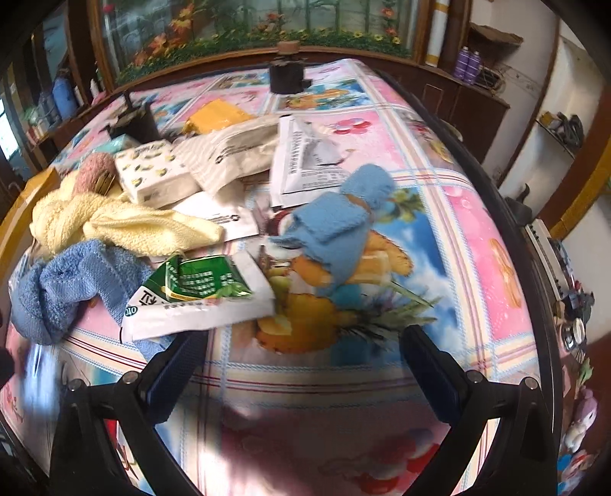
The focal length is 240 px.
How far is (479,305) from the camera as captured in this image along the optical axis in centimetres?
11.1

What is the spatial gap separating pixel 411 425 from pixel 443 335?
0.051m

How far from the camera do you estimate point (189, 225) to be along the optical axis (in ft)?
0.427

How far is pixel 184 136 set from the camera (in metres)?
0.234

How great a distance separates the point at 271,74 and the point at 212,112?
156 millimetres

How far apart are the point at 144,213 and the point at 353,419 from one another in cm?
16.2

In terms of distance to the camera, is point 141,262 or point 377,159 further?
point 377,159

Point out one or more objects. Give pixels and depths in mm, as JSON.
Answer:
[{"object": "green-white packet", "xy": [202, 294], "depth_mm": 106}, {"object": "small light-blue cloth", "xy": [336, 225], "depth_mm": 115}, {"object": "tissue pack", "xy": [152, 176], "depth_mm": 129}]

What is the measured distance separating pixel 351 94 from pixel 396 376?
34.4 centimetres

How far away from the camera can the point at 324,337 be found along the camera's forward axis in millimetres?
115

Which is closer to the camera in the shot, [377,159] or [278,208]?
[278,208]

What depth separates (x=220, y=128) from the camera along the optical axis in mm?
203

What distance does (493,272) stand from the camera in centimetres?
11.9

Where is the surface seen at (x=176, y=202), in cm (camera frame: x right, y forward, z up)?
(-9.2, 15.0, 4.1)

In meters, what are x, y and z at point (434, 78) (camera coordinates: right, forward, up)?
(0.691, 0.814, 0.942)

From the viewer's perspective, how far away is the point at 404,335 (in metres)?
0.102

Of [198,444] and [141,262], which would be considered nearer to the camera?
[198,444]

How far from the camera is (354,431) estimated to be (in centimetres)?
8.8
